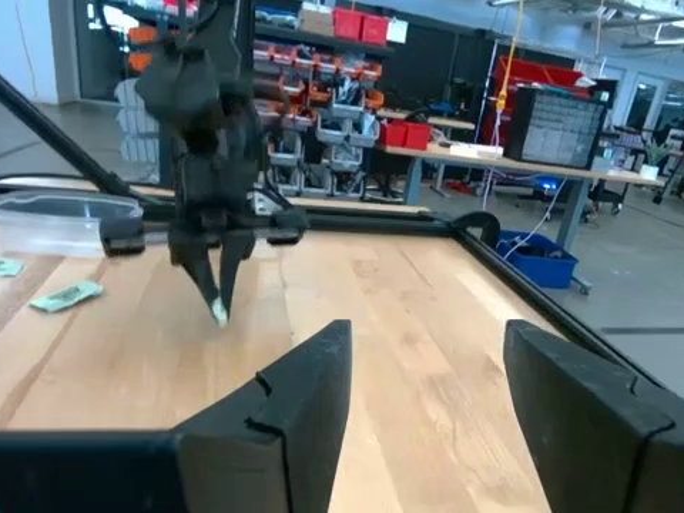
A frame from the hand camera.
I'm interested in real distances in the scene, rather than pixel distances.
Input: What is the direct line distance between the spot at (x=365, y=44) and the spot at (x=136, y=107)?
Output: 125.4 cm.
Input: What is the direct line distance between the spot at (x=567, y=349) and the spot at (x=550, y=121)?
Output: 255.5 cm.
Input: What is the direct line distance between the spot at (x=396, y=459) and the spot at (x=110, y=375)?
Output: 22.1 cm.
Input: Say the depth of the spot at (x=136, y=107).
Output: 247.2 cm.
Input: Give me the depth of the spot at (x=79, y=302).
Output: 45.3 cm.
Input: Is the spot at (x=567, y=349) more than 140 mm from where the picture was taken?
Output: No.
